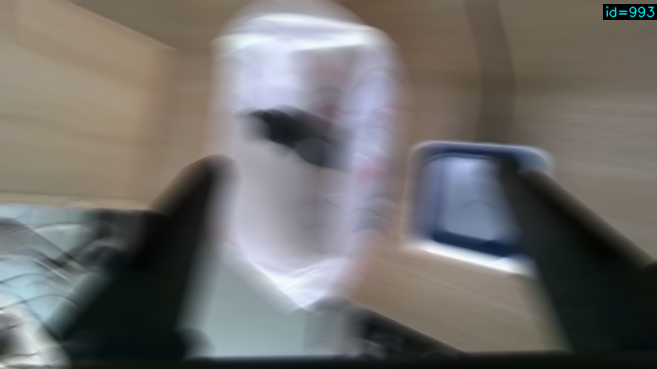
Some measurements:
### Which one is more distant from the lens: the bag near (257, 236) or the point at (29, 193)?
point at (29, 193)

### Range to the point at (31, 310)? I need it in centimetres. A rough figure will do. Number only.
270

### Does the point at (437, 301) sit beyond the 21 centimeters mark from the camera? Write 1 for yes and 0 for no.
1

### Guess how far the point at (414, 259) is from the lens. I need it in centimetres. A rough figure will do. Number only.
35

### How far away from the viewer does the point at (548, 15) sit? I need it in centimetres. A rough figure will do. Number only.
32

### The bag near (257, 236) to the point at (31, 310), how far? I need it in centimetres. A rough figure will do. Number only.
338

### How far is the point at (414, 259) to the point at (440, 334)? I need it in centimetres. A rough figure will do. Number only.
8

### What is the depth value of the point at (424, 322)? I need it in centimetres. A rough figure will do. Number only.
34

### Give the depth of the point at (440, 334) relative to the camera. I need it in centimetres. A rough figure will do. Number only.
33

